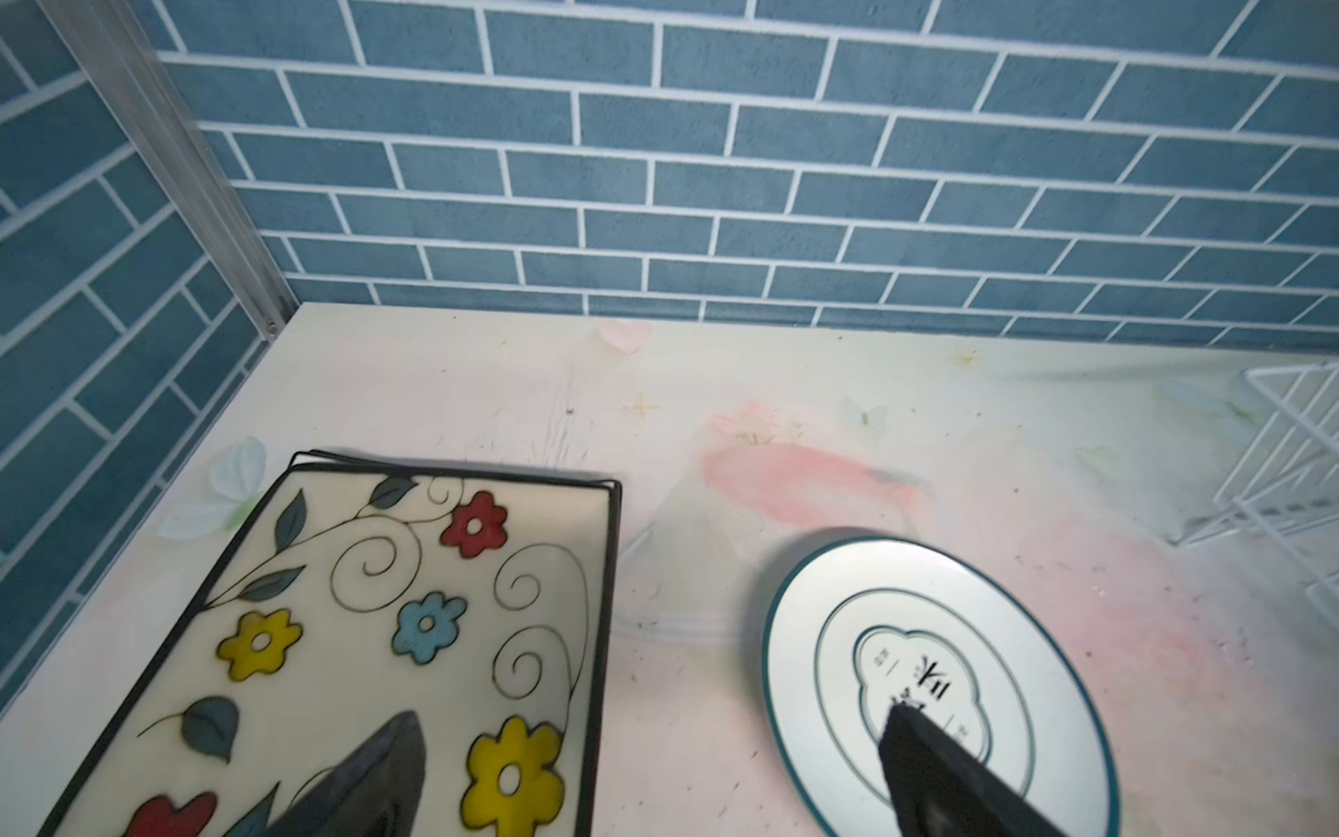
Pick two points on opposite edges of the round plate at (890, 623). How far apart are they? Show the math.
Physical size ≈ 18.6 cm
Opposite edges: (765, 688), (1083, 688)
Apparent size = 1083 - 765 = 318 px
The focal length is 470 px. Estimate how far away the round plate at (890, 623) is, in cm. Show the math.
Distance from the camera = focal length * physical size / apparent size = 470 * 18.6 / 318 = 27.5 cm
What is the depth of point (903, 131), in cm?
37.9
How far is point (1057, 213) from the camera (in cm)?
42.7
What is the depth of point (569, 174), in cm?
40.1
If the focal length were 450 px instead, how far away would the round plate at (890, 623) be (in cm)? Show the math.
Distance from the camera = focal length * physical size / apparent size = 450 * 18.6 / 318 = 26.3 cm
